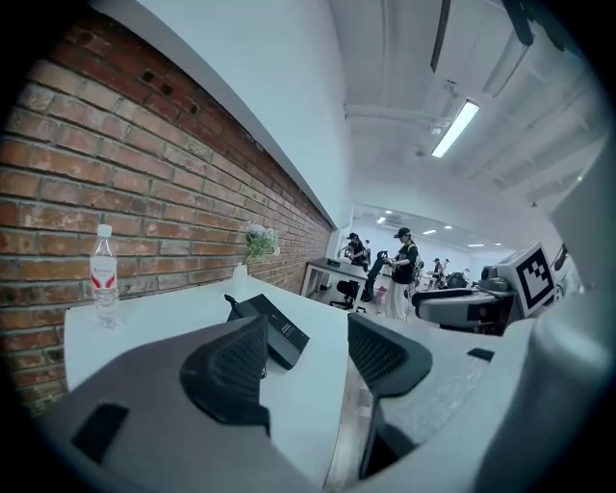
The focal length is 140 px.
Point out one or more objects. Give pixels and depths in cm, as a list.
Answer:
- telephone [274, 328]: 32.5 cm

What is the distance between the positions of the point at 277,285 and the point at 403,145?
10.108 ft

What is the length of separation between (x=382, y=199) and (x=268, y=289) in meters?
3.19

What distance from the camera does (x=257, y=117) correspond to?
0.42 metres

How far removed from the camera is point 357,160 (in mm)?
3065

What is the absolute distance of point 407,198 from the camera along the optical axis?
281.1cm

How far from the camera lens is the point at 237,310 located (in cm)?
30.2

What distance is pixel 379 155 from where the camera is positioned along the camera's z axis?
2.63 metres

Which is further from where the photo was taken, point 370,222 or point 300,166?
point 370,222

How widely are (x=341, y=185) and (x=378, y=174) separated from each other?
1.42m

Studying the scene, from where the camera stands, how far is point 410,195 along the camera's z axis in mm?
2780

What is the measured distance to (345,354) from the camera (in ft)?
1.19

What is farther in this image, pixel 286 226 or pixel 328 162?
pixel 328 162

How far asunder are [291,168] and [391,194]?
2936 mm

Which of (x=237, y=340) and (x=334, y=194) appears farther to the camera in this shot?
(x=334, y=194)

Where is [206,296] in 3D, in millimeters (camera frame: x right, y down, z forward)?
(-396, 192, 473)

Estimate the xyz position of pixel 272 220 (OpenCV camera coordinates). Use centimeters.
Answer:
(-25.4, -17.7, 96.8)

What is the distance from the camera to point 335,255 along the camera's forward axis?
3305 mm
